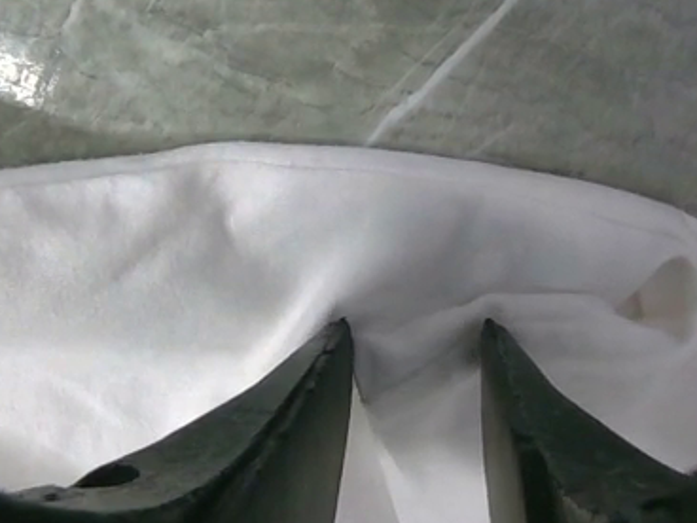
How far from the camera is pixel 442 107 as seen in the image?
0.427 feet

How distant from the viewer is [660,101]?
0.130 m

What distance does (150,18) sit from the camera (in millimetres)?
122

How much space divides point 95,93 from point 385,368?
77mm

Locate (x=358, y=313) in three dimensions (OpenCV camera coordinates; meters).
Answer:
(0.002, 0.010, 0.149)

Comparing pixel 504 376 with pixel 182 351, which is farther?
pixel 182 351

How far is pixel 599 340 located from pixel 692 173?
0.129ft

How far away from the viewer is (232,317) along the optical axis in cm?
14.9

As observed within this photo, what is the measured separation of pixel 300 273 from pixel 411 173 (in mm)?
29

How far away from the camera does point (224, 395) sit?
16.0 centimetres

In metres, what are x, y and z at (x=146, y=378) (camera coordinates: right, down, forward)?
(-0.040, 0.024, 0.158)

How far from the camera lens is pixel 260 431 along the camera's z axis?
93 millimetres

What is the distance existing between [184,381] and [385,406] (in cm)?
4.3

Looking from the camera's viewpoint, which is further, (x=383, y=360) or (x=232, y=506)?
(x=383, y=360)

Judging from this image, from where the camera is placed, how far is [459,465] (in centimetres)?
17.4

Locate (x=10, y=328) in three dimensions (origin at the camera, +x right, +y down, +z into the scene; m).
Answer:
(-0.062, 0.012, 0.146)

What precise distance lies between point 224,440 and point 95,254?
0.061 metres

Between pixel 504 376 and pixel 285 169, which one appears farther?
pixel 285 169

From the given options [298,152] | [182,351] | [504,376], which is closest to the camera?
[504,376]

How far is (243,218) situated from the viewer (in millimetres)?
139

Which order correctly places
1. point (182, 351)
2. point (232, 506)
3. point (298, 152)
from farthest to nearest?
point (182, 351), point (298, 152), point (232, 506)

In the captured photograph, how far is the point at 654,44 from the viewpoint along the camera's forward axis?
12.5cm

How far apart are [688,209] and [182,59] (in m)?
0.099
